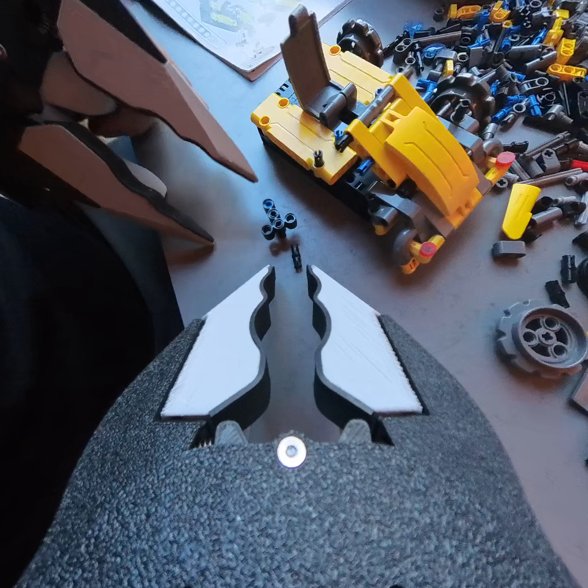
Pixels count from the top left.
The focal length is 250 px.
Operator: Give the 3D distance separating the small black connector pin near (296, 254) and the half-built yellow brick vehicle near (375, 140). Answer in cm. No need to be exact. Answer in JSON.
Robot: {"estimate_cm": 7}
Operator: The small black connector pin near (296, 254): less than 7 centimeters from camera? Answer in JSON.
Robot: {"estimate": false}
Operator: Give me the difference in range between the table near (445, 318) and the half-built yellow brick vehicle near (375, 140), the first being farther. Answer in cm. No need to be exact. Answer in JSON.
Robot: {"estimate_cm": 2}
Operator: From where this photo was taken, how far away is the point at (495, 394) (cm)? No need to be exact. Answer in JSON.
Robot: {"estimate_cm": 13}
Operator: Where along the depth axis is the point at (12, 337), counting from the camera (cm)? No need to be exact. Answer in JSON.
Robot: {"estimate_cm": 16}
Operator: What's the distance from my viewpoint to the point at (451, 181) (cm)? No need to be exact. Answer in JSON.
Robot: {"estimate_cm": 12}
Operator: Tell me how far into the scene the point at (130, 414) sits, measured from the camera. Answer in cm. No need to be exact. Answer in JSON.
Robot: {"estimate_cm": 6}
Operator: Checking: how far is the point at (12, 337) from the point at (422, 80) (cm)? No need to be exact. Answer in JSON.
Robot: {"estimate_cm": 33}
